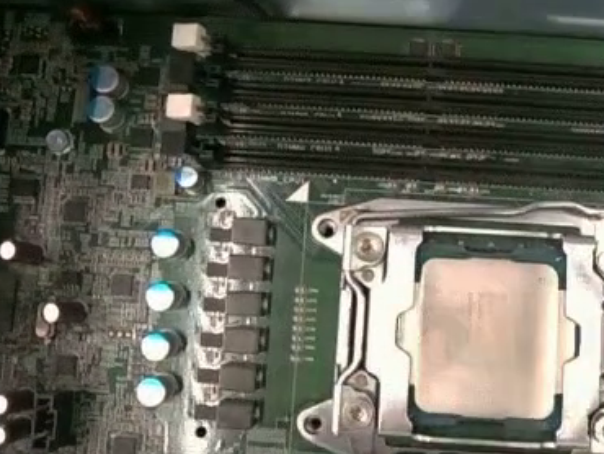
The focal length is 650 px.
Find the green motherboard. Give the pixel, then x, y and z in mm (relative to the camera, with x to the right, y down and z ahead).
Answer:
[66,79], at (-70, -45, 205)

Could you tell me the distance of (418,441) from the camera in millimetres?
175

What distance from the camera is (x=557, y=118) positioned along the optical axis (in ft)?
0.599

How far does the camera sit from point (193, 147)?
0.182 metres

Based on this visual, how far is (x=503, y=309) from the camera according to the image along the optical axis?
173 millimetres

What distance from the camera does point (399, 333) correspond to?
6.99 inches

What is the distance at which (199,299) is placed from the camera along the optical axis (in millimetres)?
192

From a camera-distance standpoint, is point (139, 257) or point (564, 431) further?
point (139, 257)

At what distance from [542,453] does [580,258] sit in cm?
5.5

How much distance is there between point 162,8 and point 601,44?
133mm

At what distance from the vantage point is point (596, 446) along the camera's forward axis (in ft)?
0.550

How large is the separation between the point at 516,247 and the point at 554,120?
40 mm

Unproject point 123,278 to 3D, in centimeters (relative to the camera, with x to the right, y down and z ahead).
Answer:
(-5.1, 1.5, 19.5)

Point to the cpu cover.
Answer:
[359,342]

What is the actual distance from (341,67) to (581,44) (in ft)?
0.236

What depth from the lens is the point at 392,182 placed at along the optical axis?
18.8 cm

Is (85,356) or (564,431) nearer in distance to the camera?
(564,431)

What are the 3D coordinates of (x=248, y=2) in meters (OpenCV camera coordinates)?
(-0.015, -0.066, 0.195)
